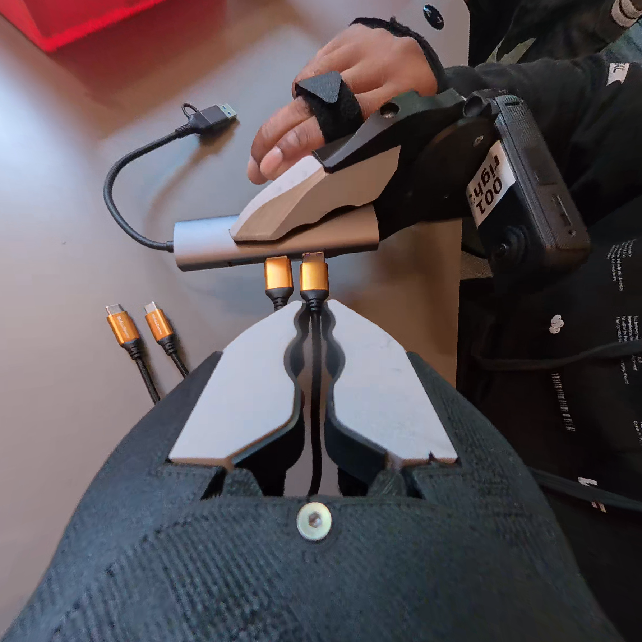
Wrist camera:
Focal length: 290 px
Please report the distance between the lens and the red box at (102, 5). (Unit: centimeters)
18.7 centimeters
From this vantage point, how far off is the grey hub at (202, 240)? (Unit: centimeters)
15.1 centimeters
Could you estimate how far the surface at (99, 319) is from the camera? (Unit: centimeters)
18.5 centimeters
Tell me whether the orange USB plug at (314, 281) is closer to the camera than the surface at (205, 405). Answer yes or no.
no
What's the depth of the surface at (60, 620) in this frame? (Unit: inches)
1.5 inches
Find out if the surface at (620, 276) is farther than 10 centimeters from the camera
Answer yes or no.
yes
